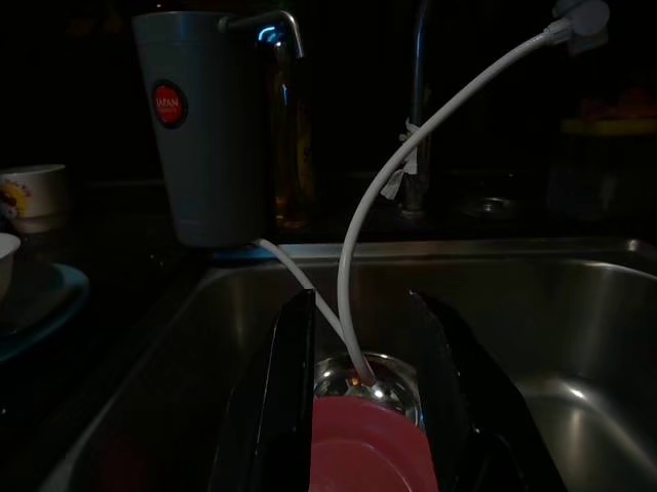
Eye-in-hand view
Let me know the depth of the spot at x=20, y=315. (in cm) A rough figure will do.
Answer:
roughly 31 centimetres
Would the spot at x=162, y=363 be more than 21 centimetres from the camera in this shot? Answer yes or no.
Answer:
yes
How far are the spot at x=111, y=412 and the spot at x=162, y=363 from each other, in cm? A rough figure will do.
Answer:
roughly 7 centimetres
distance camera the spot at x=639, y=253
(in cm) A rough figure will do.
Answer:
roughly 46 centimetres
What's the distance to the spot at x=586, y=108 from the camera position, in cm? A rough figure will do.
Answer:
roughly 52 centimetres
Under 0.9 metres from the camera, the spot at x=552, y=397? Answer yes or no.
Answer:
yes
